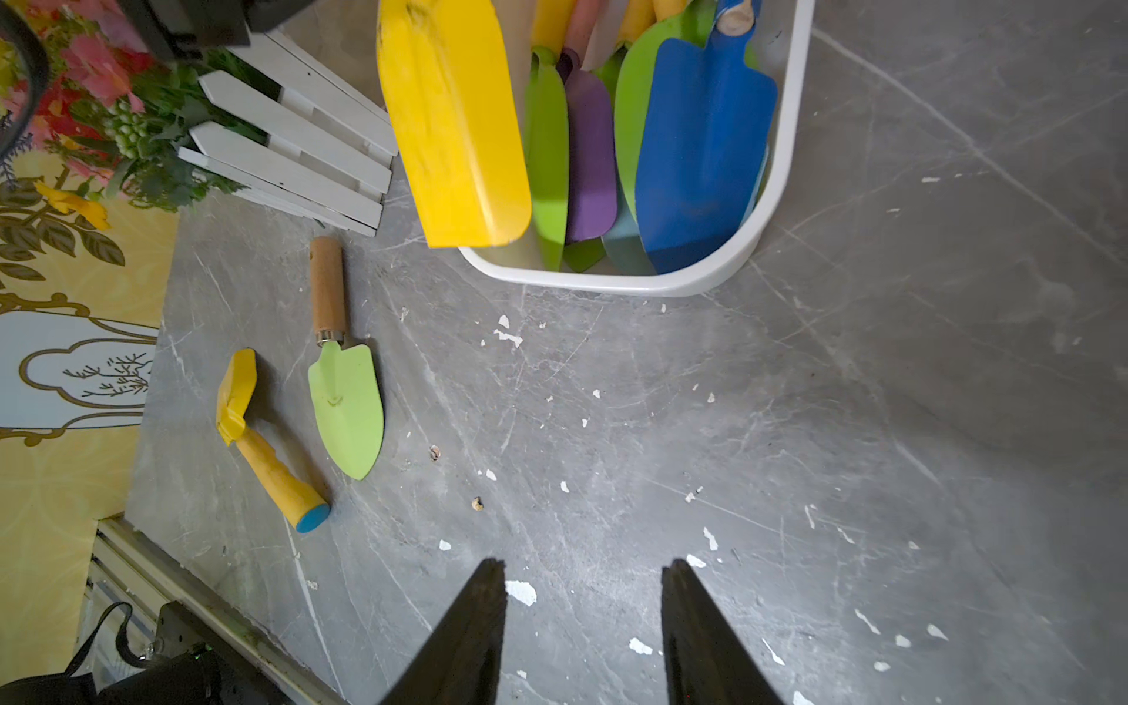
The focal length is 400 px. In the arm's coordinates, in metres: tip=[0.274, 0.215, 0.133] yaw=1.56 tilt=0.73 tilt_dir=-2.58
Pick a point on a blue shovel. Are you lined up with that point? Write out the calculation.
Blue shovel: pixel (703, 153)
Going straight down, the gripper lands at: (682, 490)
Offset right in the image ≈ 0.021 m
Offset up in the image ≈ 0.148 m
Image right, in the arm's axes = (cos(yaw), sin(yaw)) = (cos(1.56), sin(1.56)) = (0.011, 1.000)
Image up, in the arm's axes = (-sin(yaw), cos(yaw)) = (-1.000, 0.011)
Move = offset right · image right + offset up · image up = 0.021 · (0.011, 1.000) + 0.148 · (-1.000, 0.011) = (-0.148, 0.023) m
Goal = tip + move = (0.274, 0.215) + (-0.148, 0.023) = (0.126, 0.238) m
Distance to move = √((-0.148)² + 0.023²) = 0.150 m
Lined up (within 0.02 m)? 0.150 ≥ 0.02, so no
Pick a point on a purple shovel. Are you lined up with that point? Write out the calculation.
Purple shovel: pixel (590, 153)
Going straight down, the gripper lands at: (682, 490)
Offset right in the image ≈ -0.034 m
Offset up in the image ≈ 0.163 m
Image right, in the arm's axes = (cos(yaw), sin(yaw)) = (cos(1.56), sin(1.56)) = (0.011, 1.000)
Image up, in the arm's axes = (-sin(yaw), cos(yaw)) = (-1.000, 0.011)
Move = offset right · image right + offset up · image up = -0.034 · (0.011, 1.000) + 0.163 · (-1.000, 0.011) = (-0.163, -0.032) m
Goal = tip + move = (0.274, 0.215) + (-0.163, -0.032) = (0.111, 0.183) m
Distance to move = √((-0.163)² + (-0.032)²) = 0.166 m
Lined up (within 0.02 m)? 0.166 ≥ 0.02, so no
